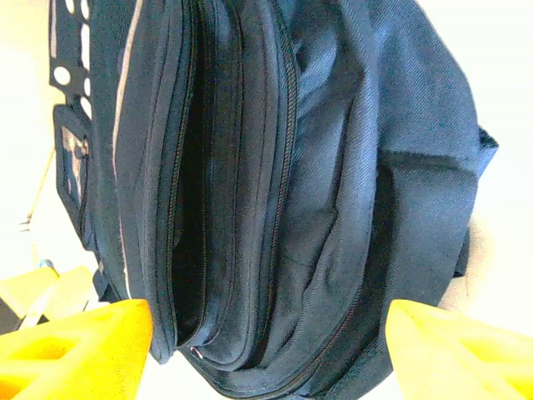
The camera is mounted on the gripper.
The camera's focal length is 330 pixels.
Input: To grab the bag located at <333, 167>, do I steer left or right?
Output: right
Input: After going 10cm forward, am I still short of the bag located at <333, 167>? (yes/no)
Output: no
